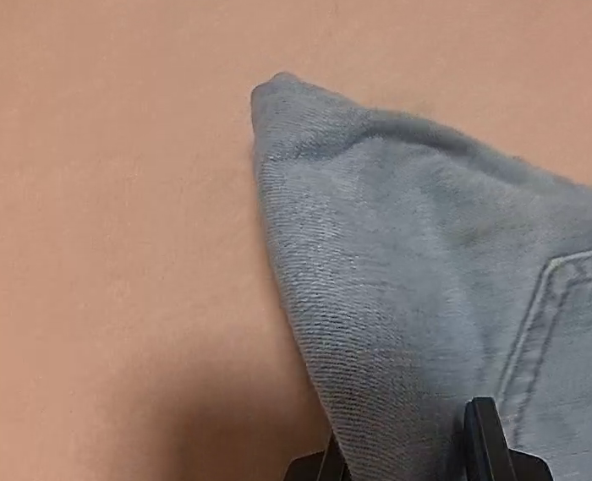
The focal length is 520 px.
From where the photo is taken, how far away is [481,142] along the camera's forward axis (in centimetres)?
16.3

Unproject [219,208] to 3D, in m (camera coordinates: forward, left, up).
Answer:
(0.167, 0.025, 0.010)

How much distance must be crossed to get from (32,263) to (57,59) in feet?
0.350

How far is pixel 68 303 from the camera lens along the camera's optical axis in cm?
15.1

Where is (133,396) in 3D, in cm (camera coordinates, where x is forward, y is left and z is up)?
(13.6, 4.7, -4.2)

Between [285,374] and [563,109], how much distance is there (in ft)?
0.512

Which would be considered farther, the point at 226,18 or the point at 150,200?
the point at 226,18

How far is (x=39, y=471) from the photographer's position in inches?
4.89

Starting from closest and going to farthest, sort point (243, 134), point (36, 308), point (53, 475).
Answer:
point (53, 475) → point (36, 308) → point (243, 134)

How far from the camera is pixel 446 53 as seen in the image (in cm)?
20.8

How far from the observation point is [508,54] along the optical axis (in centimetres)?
21.0

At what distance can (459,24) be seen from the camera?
22.1 cm

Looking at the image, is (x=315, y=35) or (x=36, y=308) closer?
(x=36, y=308)

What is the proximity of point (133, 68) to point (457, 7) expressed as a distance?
6.05 inches

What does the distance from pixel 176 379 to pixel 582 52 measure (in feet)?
0.746

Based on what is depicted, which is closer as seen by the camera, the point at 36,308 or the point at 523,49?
the point at 36,308

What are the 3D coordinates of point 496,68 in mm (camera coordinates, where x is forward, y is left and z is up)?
(204, -83, 76)

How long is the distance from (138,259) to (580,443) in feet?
0.445

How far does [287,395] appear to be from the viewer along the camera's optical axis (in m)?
0.136

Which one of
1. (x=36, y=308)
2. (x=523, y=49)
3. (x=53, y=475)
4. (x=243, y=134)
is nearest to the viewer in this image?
(x=53, y=475)

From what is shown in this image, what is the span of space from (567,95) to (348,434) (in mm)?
179

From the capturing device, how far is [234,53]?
20.8 centimetres

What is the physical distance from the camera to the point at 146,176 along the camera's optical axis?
17.5 centimetres
